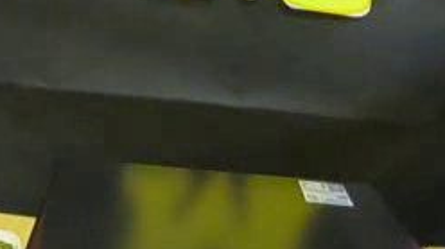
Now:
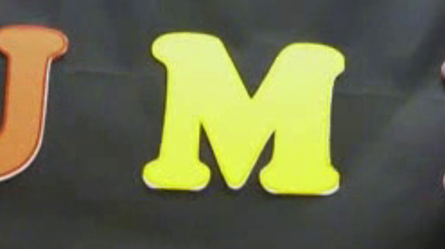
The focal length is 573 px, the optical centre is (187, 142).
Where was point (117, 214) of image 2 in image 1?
[109, 21]
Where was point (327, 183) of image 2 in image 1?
[357, 4]
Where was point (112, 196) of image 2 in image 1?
out of view
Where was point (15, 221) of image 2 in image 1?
out of view
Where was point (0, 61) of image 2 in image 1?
out of view
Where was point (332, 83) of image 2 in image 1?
out of view
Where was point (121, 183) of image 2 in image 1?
out of view
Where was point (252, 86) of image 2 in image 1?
out of view
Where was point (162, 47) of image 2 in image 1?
out of view
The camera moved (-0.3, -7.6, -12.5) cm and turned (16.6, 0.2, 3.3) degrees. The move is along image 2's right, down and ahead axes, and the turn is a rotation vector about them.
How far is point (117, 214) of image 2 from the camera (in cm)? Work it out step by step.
Match in image 1: (109, 21)
Lens distortion: too large to triangulate
Estimated depth ≈ 89.6 cm
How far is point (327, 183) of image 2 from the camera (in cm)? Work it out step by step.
Match in image 1: (357, 4)
Lens distortion: too large to triangulate
Estimated depth ≈ 93.9 cm
